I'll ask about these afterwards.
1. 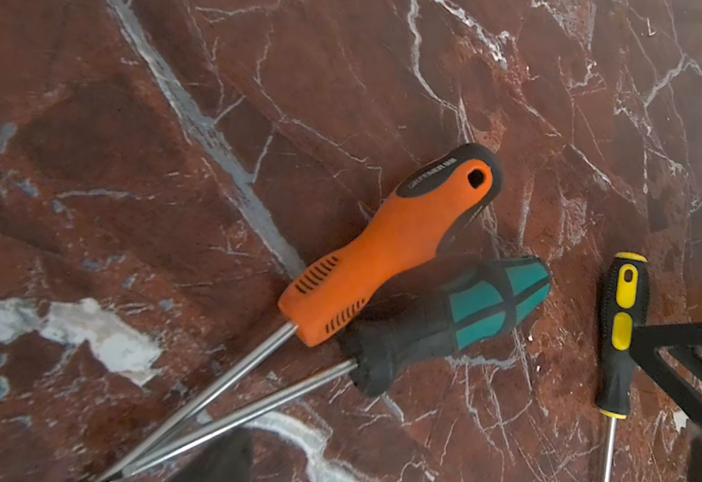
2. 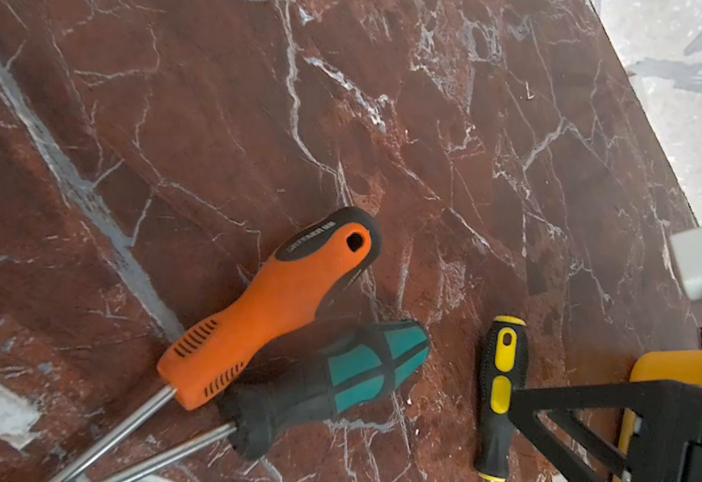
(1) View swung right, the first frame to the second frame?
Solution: yes
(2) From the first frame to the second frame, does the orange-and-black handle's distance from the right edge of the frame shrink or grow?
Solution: grow
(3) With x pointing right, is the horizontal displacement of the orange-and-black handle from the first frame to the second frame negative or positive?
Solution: negative
